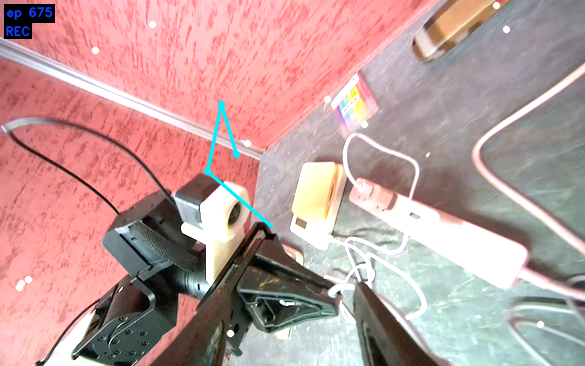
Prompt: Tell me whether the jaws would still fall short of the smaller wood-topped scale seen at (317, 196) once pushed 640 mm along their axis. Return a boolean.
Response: false

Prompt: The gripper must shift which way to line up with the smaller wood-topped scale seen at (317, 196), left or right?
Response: right

